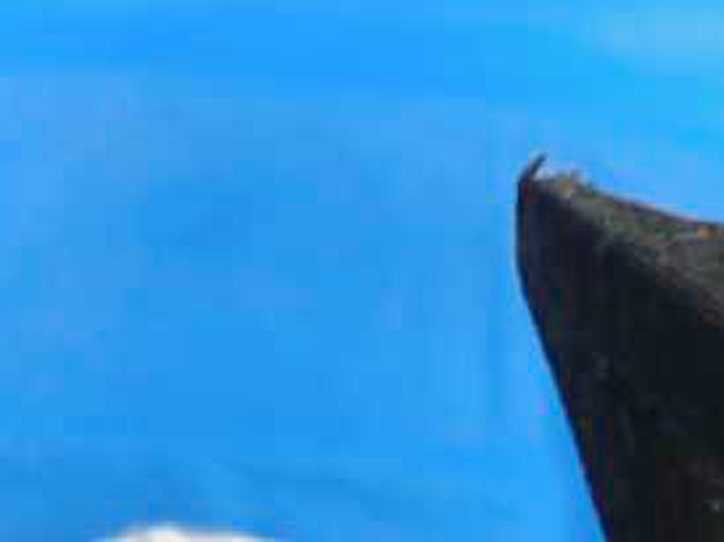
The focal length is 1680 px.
### please estimate depth for the surface at (698, 334)
Reply in plain English.
The surface at (698, 334) sits 11.9 centimetres from the camera.

### Taking 40 centimetres as the threshold, is the surface at (151, 146) beyond it from the camera?
yes

### Quick one: depth of the surface at (339, 413)? Reply in plain English.
The surface at (339, 413) lies at roughly 52.7 centimetres from the camera.

### How far from the camera would you say the surface at (326, 59) is? Reply in plain English.
From where the picture was taken, the surface at (326, 59) is about 65.7 centimetres away.

### Taking depth into account, what's the distance between the surface at (680, 255) and the surface at (339, 413)? Reply in plain English.
From the surface at (680, 255) to the surface at (339, 413) it is 39.7 centimetres.

### Compare the depth of the surface at (593, 25) and the surface at (519, 453). Which is farther? Reply in plain English.
Comparing how far the surface at (593, 25) and the surface at (519, 453) are from the camera, the farther is the surface at (593, 25).

### Give me the range from the camera to the surface at (680, 255). Reply in plain English.
Seen from the camera, the surface at (680, 255) lies at a depth of 13.4 centimetres.

### How far would I have to move to get from the surface at (593, 25) to the surface at (698, 334) in a straight line? Reply in plain English.
The distance separating the surface at (593, 25) and the surface at (698, 334) is roughly 58.5 centimetres.

